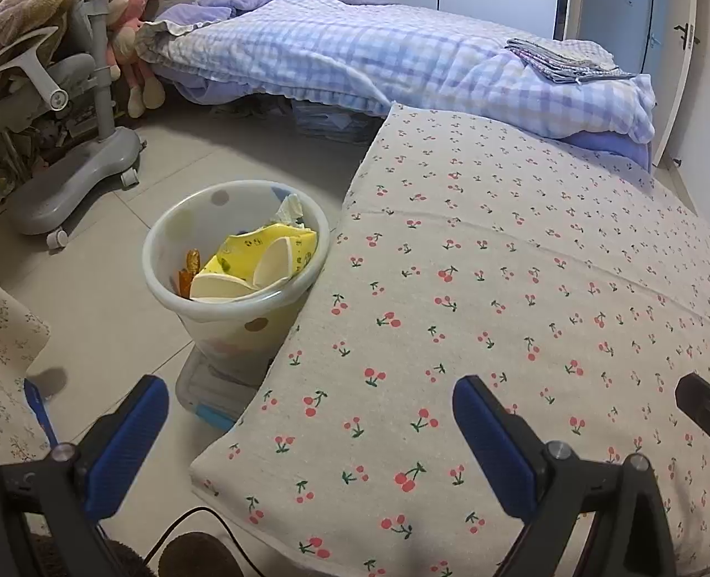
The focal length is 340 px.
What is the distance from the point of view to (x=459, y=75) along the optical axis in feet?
1.711

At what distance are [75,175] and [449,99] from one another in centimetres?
108.3

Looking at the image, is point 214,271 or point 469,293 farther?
point 214,271

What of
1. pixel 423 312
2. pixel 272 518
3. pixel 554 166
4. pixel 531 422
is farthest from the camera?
pixel 554 166

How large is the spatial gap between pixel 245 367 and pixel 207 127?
3.863ft

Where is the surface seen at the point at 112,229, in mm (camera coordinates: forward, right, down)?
(757, -664, -164)

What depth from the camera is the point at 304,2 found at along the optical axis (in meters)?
1.025

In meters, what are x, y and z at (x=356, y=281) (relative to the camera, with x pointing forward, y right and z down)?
(0.268, 0.002, -0.005)

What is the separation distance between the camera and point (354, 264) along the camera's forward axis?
0.921 feet

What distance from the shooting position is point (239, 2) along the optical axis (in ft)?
3.271

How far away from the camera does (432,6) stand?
1832 millimetres

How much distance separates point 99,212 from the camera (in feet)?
2.662

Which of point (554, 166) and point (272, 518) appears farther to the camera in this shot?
point (554, 166)

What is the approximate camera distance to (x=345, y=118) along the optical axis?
98.9 cm

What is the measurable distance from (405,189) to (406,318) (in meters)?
0.171

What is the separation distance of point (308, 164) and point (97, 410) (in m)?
0.843

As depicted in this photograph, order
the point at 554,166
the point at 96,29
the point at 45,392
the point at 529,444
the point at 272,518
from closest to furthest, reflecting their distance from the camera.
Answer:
the point at 529,444
the point at 272,518
the point at 554,166
the point at 45,392
the point at 96,29

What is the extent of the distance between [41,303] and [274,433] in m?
0.829

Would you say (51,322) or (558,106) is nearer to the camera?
(558,106)

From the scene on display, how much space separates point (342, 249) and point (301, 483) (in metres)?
0.190

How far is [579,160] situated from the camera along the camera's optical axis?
43.2 cm

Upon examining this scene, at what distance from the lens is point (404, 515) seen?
0.153 m

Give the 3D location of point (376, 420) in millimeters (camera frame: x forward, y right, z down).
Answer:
(191, 14, 77)
